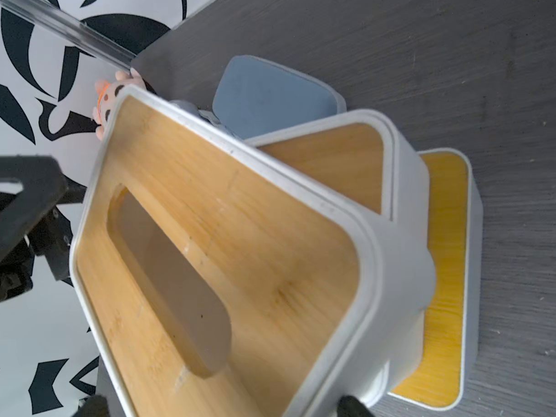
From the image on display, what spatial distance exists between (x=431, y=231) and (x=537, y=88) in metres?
0.15

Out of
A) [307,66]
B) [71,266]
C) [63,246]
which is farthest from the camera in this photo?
[307,66]

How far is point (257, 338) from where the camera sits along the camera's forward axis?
3.70 inches

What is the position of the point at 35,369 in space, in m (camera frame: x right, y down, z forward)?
(-0.466, 0.290, 0.497)

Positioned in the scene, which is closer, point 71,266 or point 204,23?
point 71,266

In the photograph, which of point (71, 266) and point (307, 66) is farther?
point (307, 66)

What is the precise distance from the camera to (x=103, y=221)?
6.43 inches

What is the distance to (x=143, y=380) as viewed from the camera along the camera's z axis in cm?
12.2

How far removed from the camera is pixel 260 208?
103mm

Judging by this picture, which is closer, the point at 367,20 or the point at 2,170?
the point at 2,170

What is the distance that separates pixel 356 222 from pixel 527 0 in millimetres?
271

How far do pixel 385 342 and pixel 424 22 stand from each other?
29.1 cm

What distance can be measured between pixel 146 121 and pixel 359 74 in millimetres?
241

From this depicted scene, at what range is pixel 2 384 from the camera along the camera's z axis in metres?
0.46

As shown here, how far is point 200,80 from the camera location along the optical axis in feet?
1.62

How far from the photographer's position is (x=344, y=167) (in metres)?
0.15

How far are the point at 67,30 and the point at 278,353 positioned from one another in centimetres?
71.6

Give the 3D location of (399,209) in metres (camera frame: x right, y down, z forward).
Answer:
(0.048, 0.001, 0.136)

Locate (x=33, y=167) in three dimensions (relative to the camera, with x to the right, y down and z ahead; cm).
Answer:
(-9.9, -1.6, 11.0)

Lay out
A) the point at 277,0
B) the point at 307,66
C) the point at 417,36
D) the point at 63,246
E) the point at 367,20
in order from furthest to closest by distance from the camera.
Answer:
1. the point at 277,0
2. the point at 307,66
3. the point at 367,20
4. the point at 417,36
5. the point at 63,246

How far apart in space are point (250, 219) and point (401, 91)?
250 millimetres

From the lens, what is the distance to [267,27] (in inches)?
16.46

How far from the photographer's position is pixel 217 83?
46.6 cm
